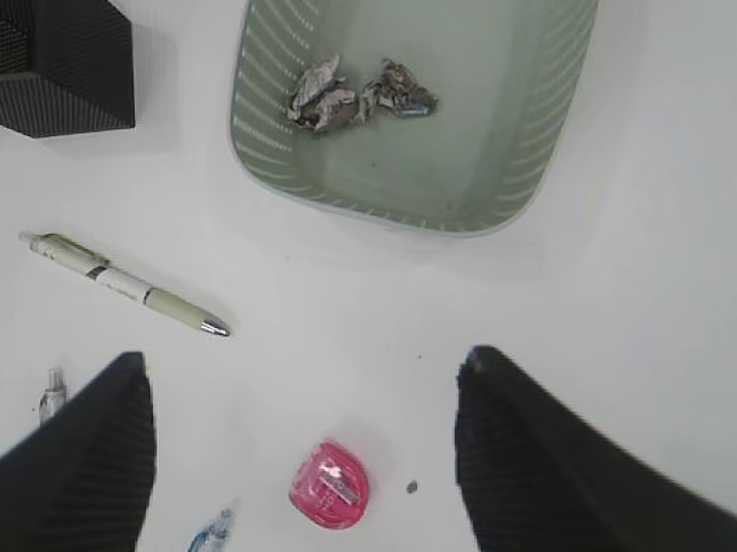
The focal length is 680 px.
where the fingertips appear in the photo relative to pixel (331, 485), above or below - above
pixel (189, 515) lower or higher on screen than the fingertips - lower
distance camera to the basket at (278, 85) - 38.4 centimeters
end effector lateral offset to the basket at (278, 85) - left: 0.7 centimeters
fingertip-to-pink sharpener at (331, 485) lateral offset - right: 1.9 centimeters
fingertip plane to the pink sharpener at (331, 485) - 17.7 centimeters
